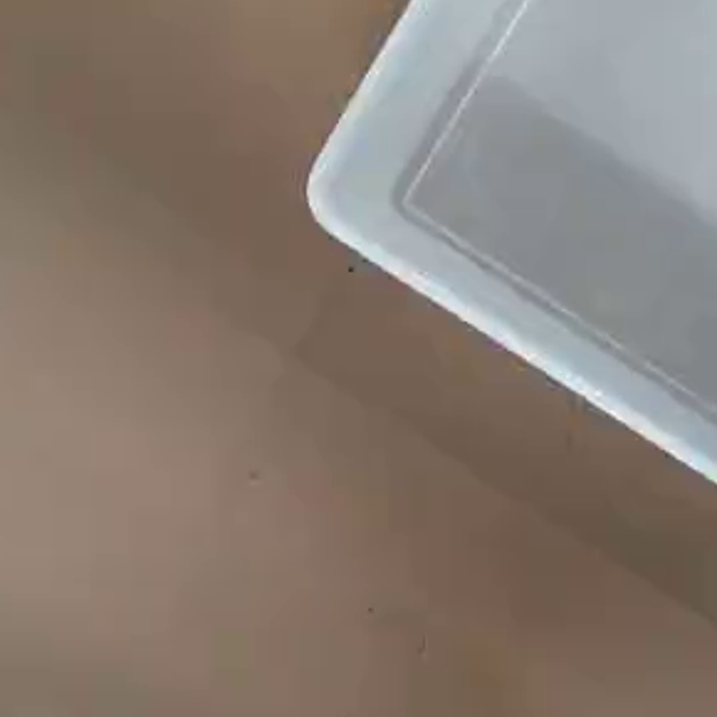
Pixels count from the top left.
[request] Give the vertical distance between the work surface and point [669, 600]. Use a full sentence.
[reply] Measured up from the work surface, point [669, 600] is at 0 mm.
